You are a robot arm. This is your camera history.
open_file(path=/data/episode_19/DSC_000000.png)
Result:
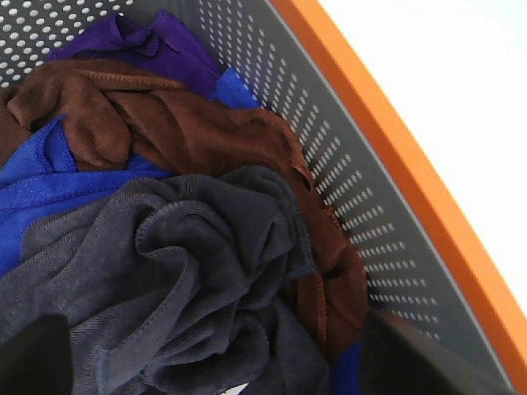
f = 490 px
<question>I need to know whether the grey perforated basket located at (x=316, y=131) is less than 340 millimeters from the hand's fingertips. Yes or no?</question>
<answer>Yes</answer>
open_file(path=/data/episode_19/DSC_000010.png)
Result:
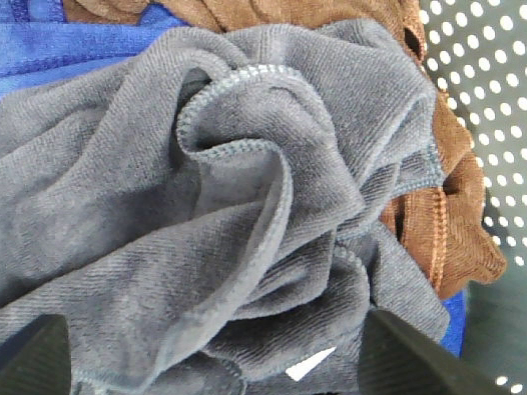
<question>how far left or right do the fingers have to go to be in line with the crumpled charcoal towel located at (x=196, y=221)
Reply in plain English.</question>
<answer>About 5 millimeters to the left, I think.</answer>
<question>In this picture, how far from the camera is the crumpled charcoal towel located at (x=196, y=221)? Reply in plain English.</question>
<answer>175 millimeters.</answer>
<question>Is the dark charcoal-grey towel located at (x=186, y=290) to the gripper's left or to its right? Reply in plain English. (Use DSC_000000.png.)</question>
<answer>That's left.</answer>
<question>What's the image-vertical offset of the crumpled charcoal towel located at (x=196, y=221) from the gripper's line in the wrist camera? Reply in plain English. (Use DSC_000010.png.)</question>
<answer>That's 9 millimeters up, gripper frame.</answer>
